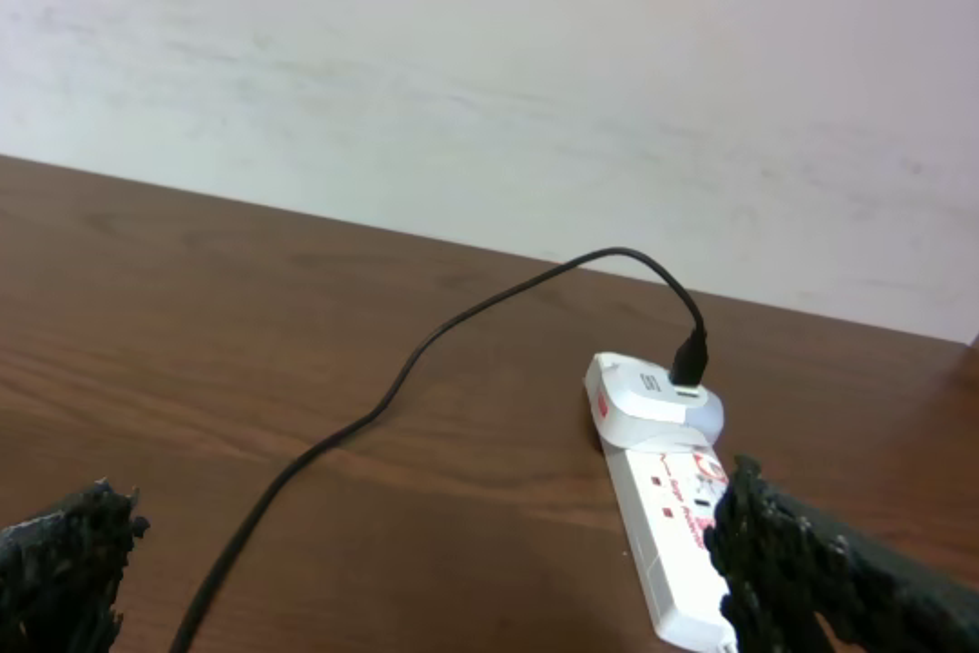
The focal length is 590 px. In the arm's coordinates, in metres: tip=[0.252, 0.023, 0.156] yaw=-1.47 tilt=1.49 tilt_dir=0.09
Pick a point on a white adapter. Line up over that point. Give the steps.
White adapter: pixel (657, 418)
Where the gripper would land: below the image
Offset right in the image ≈ 0.155 m
Offset up in the image ≈ 0.196 m
Image right, in the arm's axes = (cos(yaw), sin(yaw)) = (cos(-1.47), sin(-1.47)) = (0.101, -0.995)
Image up, in the arm's axes = (-sin(yaw), cos(yaw)) = (0.995, 0.101)
Move = offset right * image right + offset up * image up = 0.155 * (0.101, -0.995) + 0.196 * (0.995, 0.101) = (0.211, -0.134) m
Target = tip + move = (0.252, 0.023) + (0.211, -0.134) = (0.463, -0.111) m
Length of the move = sqrt(0.211^2 + (-0.134)^2) = 0.250 m
Lined up before the move (within 0.02 m)? 0.250 >= 0.02, so no
